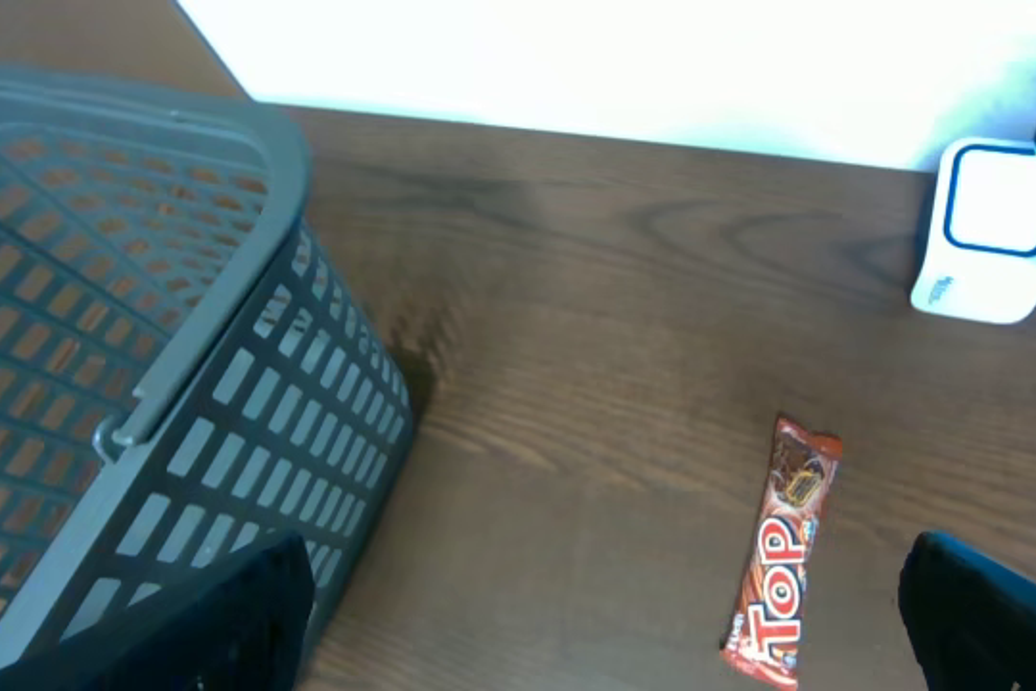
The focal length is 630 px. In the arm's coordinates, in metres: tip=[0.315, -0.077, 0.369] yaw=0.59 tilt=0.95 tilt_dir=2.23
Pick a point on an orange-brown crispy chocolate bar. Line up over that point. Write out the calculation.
Orange-brown crispy chocolate bar: pixel (764, 632)
Going straight down, the gripper lands at: (650, 653)
Gap right in the image ≈ 0.078 m
Gap up in the image ≈ 0.012 m
Image right, in the arm's axes = (cos(yaw), sin(yaw)) = (cos(0.59), sin(0.59)) = (0.831, 0.556)
Image up, in the arm's axes = (-sin(yaw), cos(yaw)) = (-0.556, 0.831)
Move = gap right * image right + gap up * image up = 0.078 * (0.831, 0.556) + 0.012 * (-0.556, 0.831) = (0.058, 0.053) m
Target = tip + move = (0.315, -0.077) + (0.058, 0.053) = (0.373, -0.024) m
Length of the move = sqrt(0.058^2 + 0.053^2) = 0.079 m
Lined up before moving (within 0.02 m)? 0.079 >= 0.02, so no
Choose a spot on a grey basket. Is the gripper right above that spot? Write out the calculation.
Grey basket: pixel (198, 425)
Going straight down, the gripper lands at: (650, 653)
Gap right in the image ≈ -0.195 m
Gap up in the image ≈ 0.083 m
Image right, in the arm's axes = (cos(yaw), sin(yaw)) = (cos(0.59), sin(0.59)) = (0.831, 0.556)
Image up, in the arm's axes = (-sin(yaw), cos(yaw)) = (-0.556, 0.831)
Move = gap right * image right + gap up * image up = -0.195 * (0.831, 0.556) + 0.083 * (-0.556, 0.831) = (-0.208, -0.039) m
Target = tip + move = (0.315, -0.077) + (-0.208, -0.039) = (0.107, -0.116) m
Length of the move = sqrt((-0.208)^2 + (-0.039)^2) = 0.212 m
Lined up (within 0.02 m)? 0.212 >= 0.02, so no
